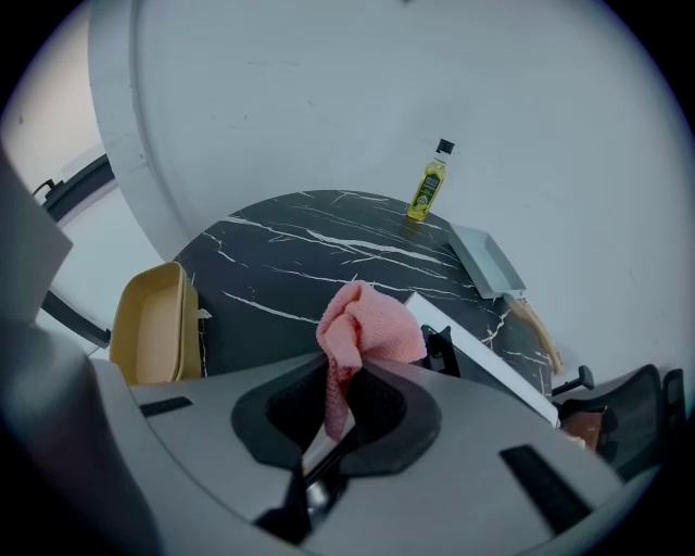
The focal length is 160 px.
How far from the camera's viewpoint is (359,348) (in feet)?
0.319

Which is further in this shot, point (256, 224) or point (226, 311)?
point (256, 224)

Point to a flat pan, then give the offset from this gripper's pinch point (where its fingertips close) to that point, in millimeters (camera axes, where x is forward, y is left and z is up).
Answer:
(487, 262), offset (241, -376, 83)

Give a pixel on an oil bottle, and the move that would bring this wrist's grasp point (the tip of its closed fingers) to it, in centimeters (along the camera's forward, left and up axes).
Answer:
(428,187), offset (23.6, -20.8, 26.1)

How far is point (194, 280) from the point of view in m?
0.208

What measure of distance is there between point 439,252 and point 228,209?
0.693 m

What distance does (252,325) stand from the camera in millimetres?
188

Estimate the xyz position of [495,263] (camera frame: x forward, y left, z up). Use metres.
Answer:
(0.349, -0.405, 0.029)

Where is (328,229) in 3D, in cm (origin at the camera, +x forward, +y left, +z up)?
(32.7, 3.3, 9.0)

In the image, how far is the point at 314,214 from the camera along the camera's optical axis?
0.355 meters

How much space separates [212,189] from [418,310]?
0.668 m

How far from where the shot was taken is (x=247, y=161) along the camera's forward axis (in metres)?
0.445

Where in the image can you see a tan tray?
[158,327]

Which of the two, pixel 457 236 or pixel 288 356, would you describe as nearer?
pixel 288 356

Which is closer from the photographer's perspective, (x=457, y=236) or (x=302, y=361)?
(x=302, y=361)

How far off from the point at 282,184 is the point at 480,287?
720 millimetres

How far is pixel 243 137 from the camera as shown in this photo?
0.383m

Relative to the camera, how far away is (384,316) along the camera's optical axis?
0.100 meters

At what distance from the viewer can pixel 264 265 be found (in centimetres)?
24.7

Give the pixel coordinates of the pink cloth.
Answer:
[366, 327]

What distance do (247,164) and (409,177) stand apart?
0.690 meters
